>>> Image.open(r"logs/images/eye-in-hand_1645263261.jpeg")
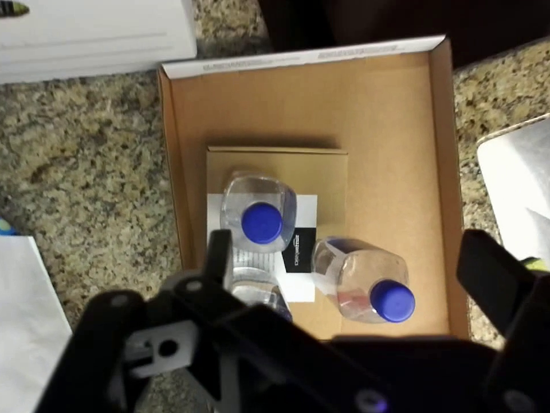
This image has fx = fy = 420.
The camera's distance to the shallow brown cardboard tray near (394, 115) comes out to 20 inches.
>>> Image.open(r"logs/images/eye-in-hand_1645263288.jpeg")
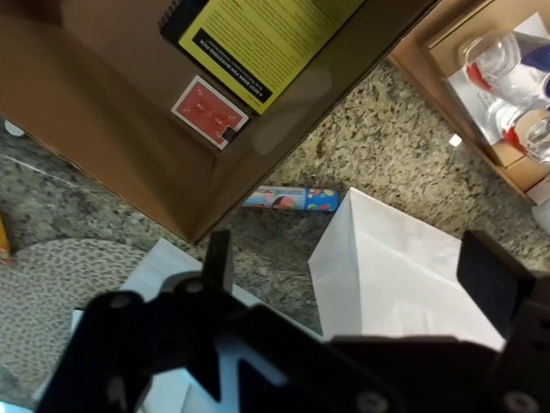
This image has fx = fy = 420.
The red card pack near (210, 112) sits 23 inches from the camera.
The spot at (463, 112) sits 24 inches from the camera.
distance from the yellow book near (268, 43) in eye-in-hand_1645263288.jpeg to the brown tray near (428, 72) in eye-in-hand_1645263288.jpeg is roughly 9 inches
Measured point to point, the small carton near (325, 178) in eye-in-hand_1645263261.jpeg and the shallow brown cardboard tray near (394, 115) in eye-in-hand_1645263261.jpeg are 5 inches apart.
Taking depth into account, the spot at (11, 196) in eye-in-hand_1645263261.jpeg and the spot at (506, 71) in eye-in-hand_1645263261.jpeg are 24 inches apart.
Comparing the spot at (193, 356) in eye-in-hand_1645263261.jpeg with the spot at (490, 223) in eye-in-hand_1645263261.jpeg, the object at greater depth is the spot at (490, 223) in eye-in-hand_1645263261.jpeg.
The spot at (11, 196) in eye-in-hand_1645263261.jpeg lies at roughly 19 inches from the camera.
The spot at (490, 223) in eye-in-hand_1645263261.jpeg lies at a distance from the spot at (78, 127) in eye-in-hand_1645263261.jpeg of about 20 inches.
